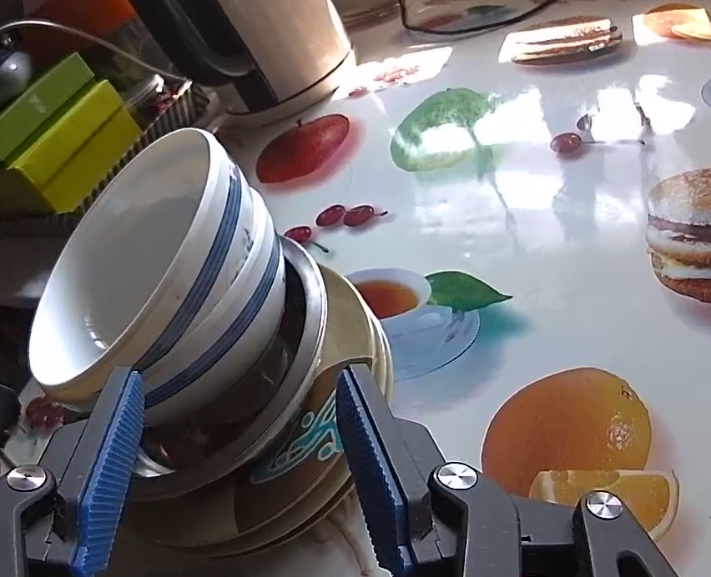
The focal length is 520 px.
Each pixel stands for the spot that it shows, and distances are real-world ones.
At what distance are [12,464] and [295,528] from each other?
0.234 metres

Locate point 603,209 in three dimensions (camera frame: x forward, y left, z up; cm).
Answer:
(22.9, -12.4, 3.5)

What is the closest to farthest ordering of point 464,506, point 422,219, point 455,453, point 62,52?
point 464,506 → point 455,453 → point 422,219 → point 62,52

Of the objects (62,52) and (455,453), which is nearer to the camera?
(455,453)

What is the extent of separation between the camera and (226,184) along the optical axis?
0.149m

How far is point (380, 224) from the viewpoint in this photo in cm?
29.1

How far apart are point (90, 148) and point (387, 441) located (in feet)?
1.653

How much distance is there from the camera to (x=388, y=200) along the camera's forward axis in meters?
0.301

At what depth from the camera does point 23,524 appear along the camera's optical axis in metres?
0.061

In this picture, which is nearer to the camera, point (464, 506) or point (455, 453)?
point (464, 506)

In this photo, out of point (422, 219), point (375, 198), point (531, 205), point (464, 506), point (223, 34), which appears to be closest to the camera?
point (464, 506)

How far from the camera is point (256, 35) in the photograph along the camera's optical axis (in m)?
0.380

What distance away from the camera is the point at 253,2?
0.361 m

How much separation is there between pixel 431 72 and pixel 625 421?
1.010ft

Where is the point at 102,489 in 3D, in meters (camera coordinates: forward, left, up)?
(0.075, 0.041, -0.036)

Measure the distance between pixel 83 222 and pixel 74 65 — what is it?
375 millimetres

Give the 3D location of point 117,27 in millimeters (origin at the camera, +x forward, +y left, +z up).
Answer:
(503, 271, 311)

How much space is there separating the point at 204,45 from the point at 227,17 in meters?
0.051

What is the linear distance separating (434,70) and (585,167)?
18.1 centimetres

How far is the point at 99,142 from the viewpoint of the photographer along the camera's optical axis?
0.482 meters

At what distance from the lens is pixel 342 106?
407 mm

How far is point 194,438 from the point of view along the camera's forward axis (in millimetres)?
168

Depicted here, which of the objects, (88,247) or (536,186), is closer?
(88,247)
